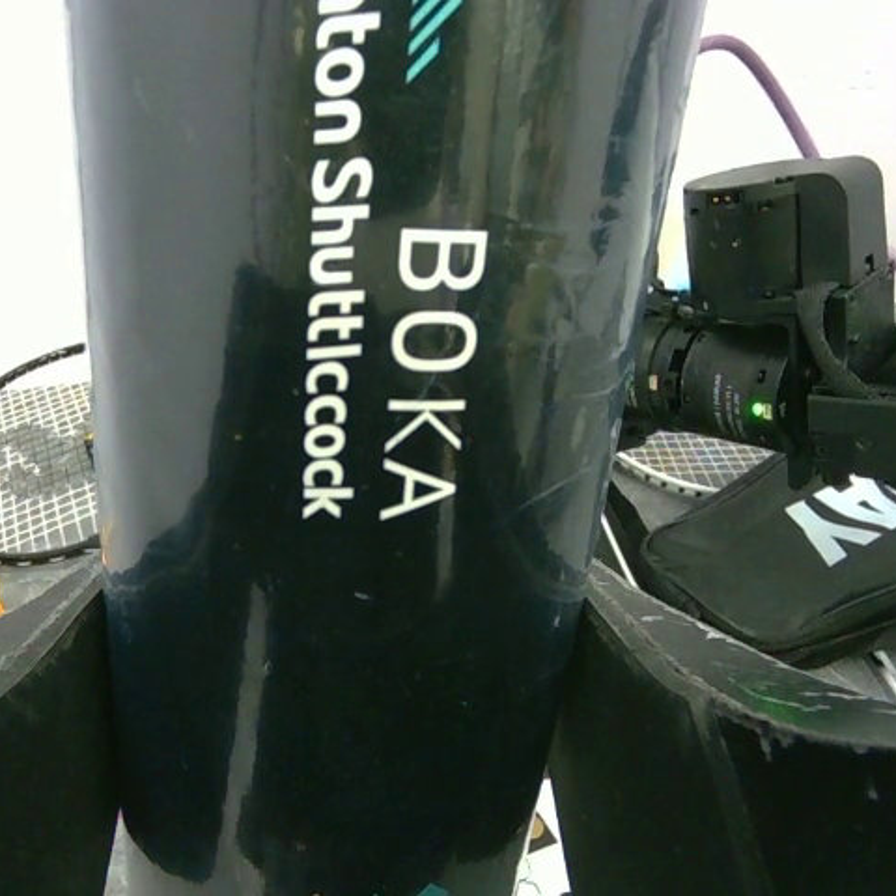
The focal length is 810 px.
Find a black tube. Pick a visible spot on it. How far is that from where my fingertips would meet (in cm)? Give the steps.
Where the fingertips would meet: pixel (342, 551), depth ≈ 14.9 cm
Black tube: pixel (359, 409), depth ≈ 7.5 cm
Ahead = object depth − fingertip depth = 7.5 − 14.9 = -7.4 cm
Right of the fingertips ≈ 0.3 cm
Down from the fingertips ≈ -2.2 cm
Straight-line distance = √(ahead² + right² + down²) = √((-7.4)² + 0.3² + (-2.2)²) = 7.7 cm
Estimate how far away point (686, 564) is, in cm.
42.0
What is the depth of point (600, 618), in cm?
10.5
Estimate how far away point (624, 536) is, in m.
0.45
